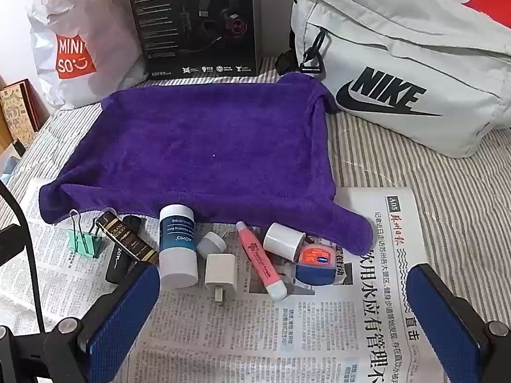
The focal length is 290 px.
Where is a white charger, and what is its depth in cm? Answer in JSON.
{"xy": [219, 271], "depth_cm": 23.4}
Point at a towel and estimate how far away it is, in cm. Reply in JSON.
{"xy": [207, 148], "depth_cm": 35.9}
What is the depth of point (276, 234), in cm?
25.6
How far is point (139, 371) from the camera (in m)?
0.187
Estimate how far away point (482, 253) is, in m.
0.262
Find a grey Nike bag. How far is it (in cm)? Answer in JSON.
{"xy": [418, 63], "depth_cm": 30.3}
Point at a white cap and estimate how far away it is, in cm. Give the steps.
Pixel: (284, 240)
Edge pixels: (265, 233), (298, 248)
Span in pixels = √((298 − 265)² + (248 − 233)²) = 36 px
True span ≈ 3.2 cm
Depth = focal length × true span / span in pixels = 290 × 3.2 / 36 = 25.8 cm
